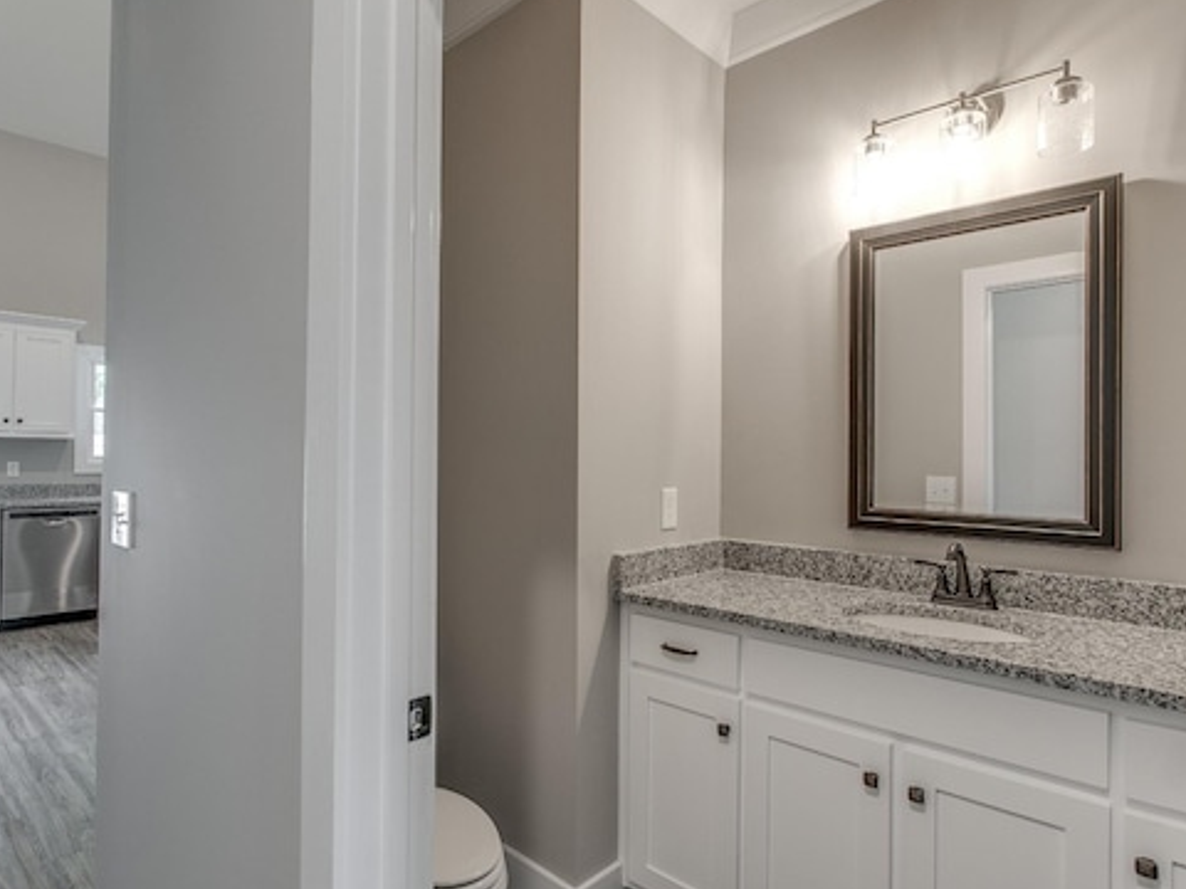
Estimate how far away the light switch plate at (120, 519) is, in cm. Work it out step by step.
Edges: (122, 489), (122, 549)
Physical span ≈ 12.7 cm
Span in pixels = 549 - 489 = 60 px
Focal length ≈ 710 px
Distance = focal length · physical span / span in pixels = 710 · 12.7 / 60 = 150.3 cm
